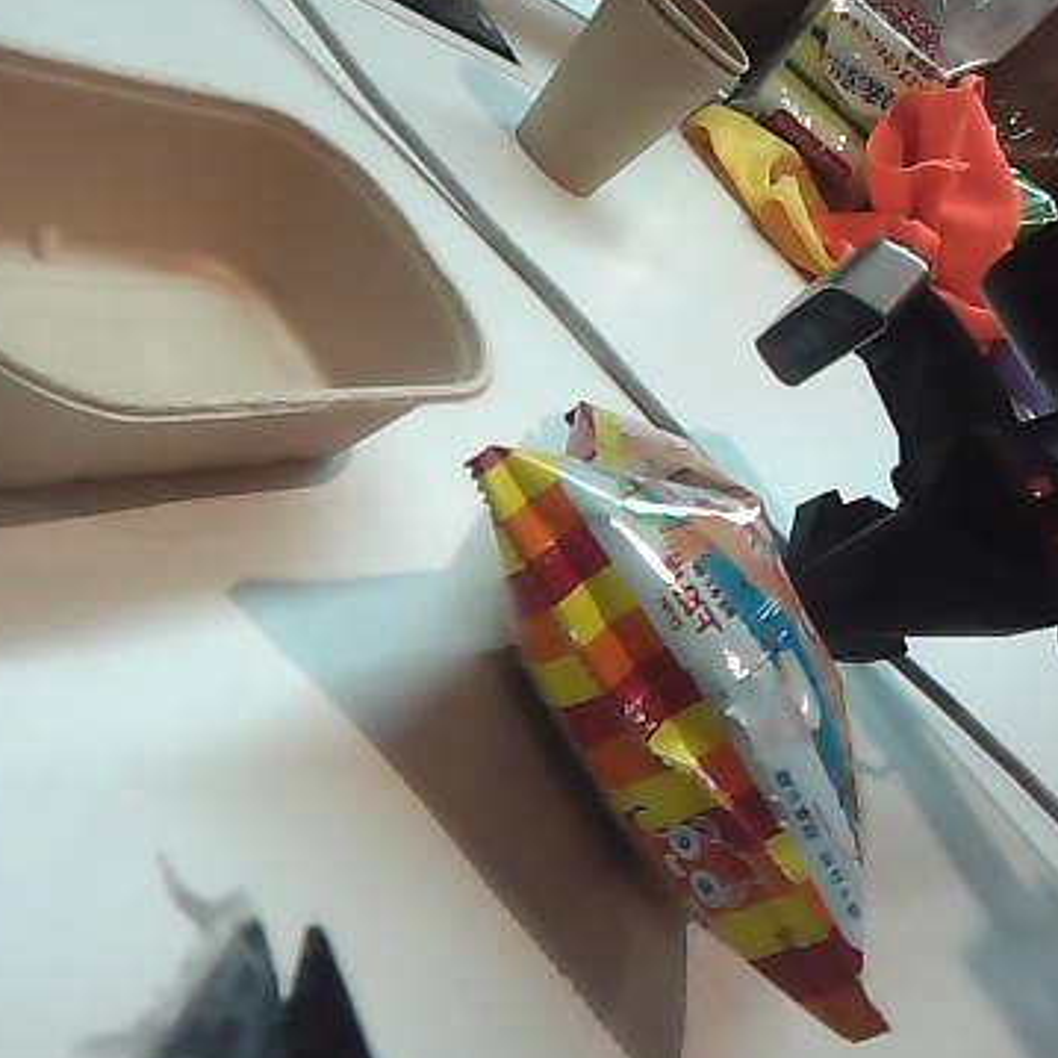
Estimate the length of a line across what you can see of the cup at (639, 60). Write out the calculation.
Actual size ≈ 11.5 cm
Edge pixels: (538, 162), (700, 0)
Size in pixels = sqrt((700 - 538)^2 + (162 - 0)^2) = 229 px
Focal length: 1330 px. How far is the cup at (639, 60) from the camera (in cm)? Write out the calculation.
Distance = focal length * actual size / size in pixels = 1330 * 11.5 / 229 = 66.8 cm
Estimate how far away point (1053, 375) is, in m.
0.462
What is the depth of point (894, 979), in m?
0.391
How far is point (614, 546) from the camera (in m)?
0.297
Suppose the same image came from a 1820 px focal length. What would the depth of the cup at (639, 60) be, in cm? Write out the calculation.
Distance = focal length * actual size / size in pixels = 1820 * 11.5 / 229 = 91.4 cm
